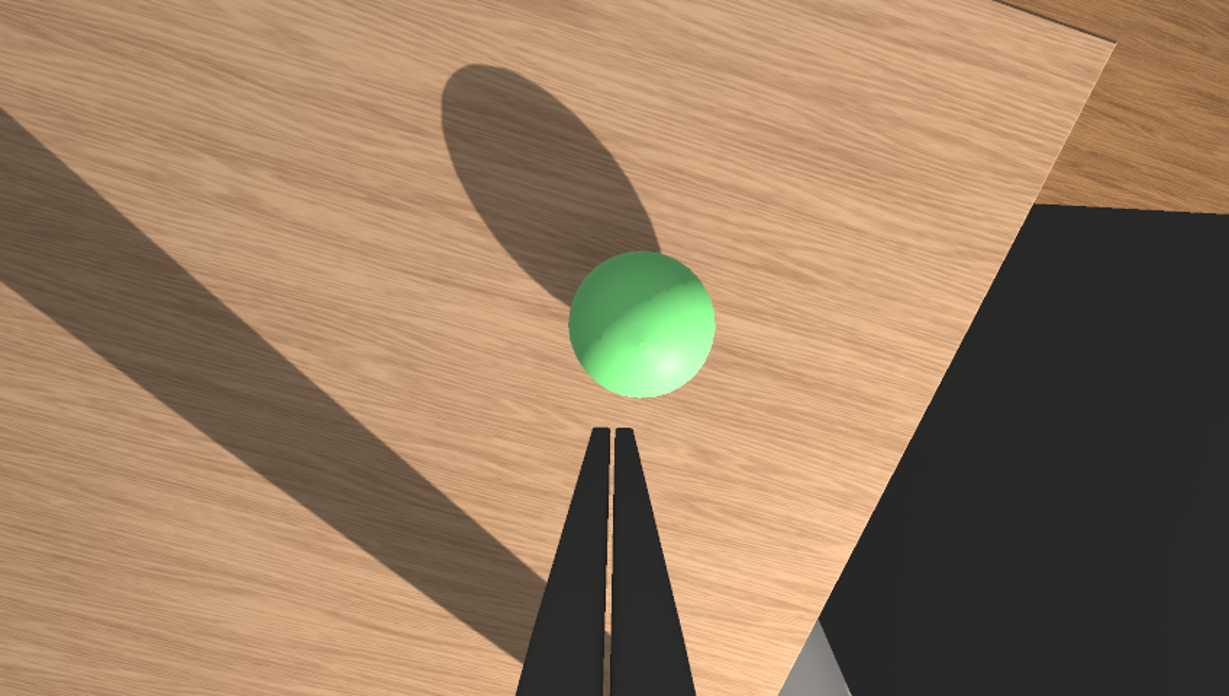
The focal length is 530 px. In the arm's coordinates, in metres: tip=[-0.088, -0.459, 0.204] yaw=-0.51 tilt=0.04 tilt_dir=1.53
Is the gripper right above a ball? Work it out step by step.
Ball: at (641, 324)
Going straight down, the gripper lands at: (620, 317)
Offset right in the picture ≈ 0.009 m
Offset up in the picture ≈ -0.002 m
Picture right, in the arm's axes = (cos(yaw), sin(yaw)) = (cos(-0.51), sin(-0.51)) = (0.873, -0.488)
Picture up, in the arm's axes = (-sin(yaw), cos(yaw)) = (0.488, 0.873)
Move = offset right · picture right + offset up · picture up = 0.009 · (0.873, -0.488) + (-0.002) · (0.488, 0.873) = (0.007, -0.006) m
Target = tip + move = (-0.088, -0.459) + (0.007, -0.006) = (-0.081, -0.465) m
Length of the move = √(0.007² + (-0.006)²) = 0.009 m
Lined up (within 0.02 m)? 0.009 < 0.02, so yes
